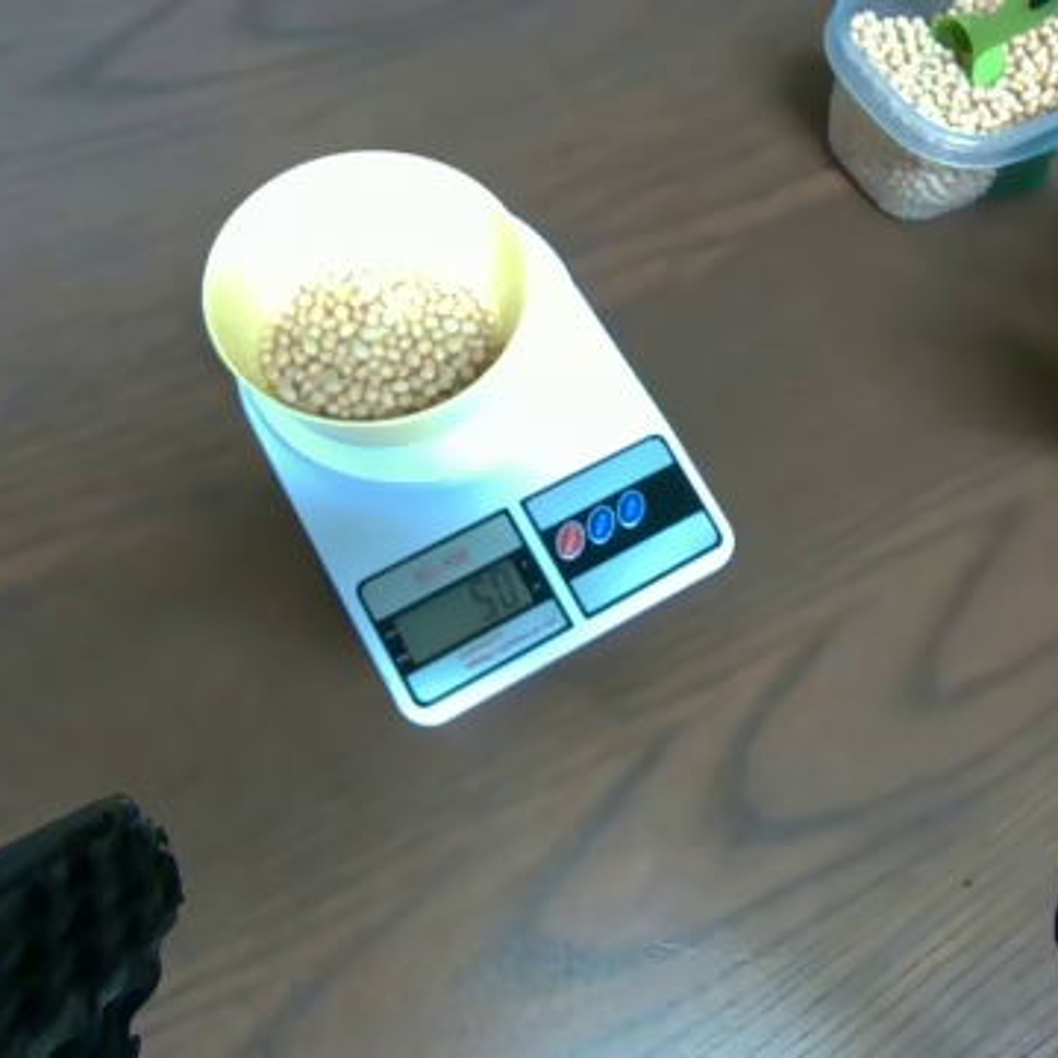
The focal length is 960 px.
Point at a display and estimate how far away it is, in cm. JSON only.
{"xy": [486, 598], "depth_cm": 37.3}
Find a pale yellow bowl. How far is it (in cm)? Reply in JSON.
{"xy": [368, 207], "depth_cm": 37.8}
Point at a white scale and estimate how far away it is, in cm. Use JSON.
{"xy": [506, 533], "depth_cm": 38.1}
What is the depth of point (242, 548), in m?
0.389
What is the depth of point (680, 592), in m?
0.400
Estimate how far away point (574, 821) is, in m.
0.362
